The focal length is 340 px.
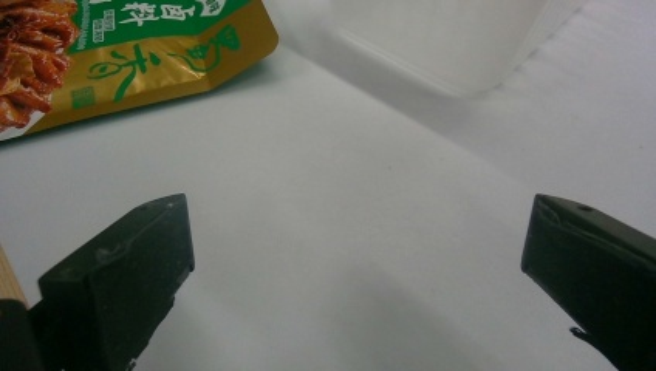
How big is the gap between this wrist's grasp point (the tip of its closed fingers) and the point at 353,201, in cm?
5.6

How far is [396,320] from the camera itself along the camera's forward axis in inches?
5.39

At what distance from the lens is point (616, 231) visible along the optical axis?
6.6 centimetres

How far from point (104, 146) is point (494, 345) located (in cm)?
22.0

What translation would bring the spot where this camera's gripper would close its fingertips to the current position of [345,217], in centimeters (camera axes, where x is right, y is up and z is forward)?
(0.0, -0.9, 5.1)

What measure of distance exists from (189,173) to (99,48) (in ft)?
0.387

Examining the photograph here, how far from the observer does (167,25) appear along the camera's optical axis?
23.4cm

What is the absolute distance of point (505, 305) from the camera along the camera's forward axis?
0.139 metres

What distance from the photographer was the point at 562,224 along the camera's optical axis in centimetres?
7.4

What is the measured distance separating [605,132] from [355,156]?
0.145 meters

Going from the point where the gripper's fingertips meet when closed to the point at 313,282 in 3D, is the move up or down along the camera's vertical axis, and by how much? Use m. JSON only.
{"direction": "down", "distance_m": 0.036}

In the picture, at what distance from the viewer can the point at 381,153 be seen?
185 millimetres

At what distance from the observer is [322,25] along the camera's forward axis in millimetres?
256

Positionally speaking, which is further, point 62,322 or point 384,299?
point 384,299

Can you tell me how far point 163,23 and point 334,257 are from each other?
0.674 ft

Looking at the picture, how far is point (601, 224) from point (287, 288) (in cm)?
11.3

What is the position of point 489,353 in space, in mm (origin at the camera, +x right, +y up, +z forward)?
(63, -65, 129)

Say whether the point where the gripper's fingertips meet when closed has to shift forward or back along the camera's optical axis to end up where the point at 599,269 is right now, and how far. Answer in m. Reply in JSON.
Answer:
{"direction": "back", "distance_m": 0.046}

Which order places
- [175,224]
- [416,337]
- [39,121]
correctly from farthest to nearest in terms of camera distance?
[39,121] > [416,337] > [175,224]

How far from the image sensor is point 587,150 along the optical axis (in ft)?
0.601

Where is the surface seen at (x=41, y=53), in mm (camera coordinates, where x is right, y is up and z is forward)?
(-184, 85, 215)

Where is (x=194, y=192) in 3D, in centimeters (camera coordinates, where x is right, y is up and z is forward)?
(-6.9, -0.4, 17.4)

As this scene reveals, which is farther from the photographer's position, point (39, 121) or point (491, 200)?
point (39, 121)

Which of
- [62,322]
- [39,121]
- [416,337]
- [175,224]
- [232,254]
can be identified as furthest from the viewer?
[39,121]

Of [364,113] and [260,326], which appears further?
[364,113]

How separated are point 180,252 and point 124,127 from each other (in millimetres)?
157

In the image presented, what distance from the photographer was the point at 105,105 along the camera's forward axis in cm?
20.1
